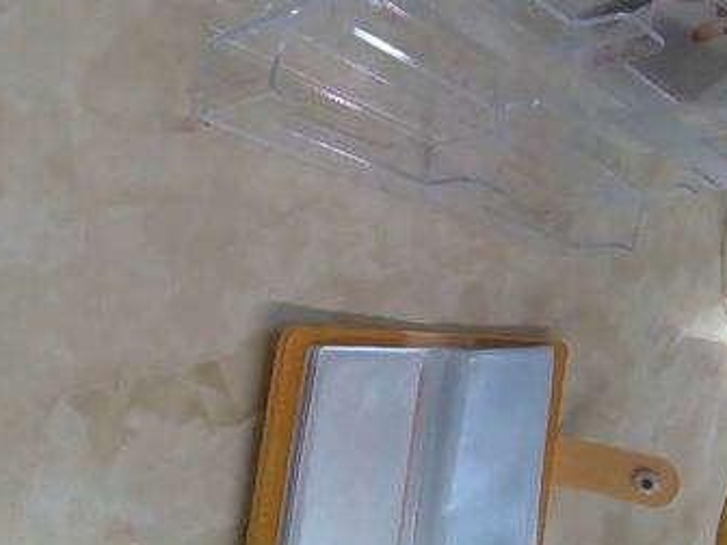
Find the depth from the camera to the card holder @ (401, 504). 29.2 centimetres
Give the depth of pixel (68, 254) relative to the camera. 20.4 centimetres
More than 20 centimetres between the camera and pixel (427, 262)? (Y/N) Y
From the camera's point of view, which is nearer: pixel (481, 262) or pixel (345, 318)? pixel (345, 318)
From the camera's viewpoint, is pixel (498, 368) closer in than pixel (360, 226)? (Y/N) N
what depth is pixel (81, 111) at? 20.1 centimetres
